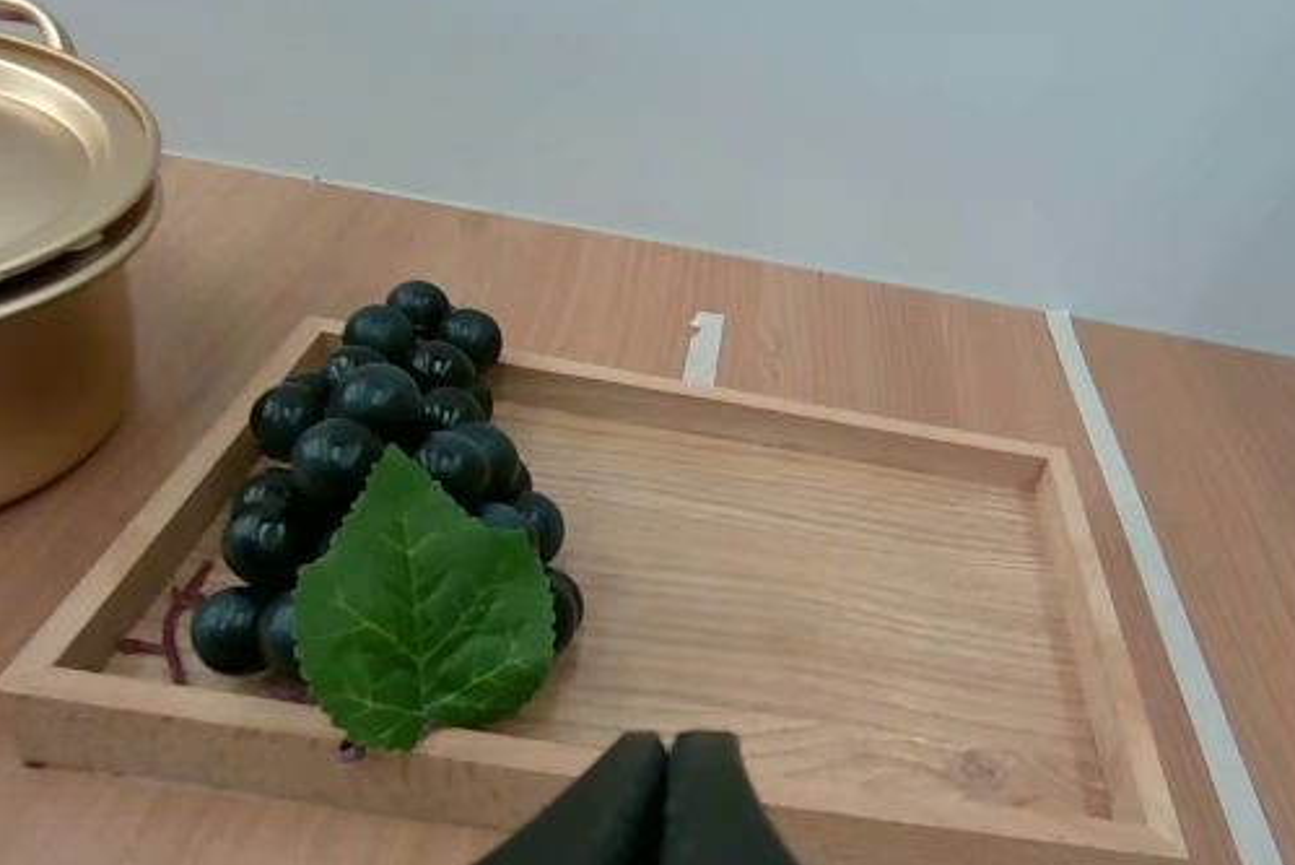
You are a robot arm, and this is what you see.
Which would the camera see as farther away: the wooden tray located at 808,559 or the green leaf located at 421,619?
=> The wooden tray.
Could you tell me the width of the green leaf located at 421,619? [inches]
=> 2.1 inches.
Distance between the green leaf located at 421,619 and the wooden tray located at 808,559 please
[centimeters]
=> 12.7 centimeters.
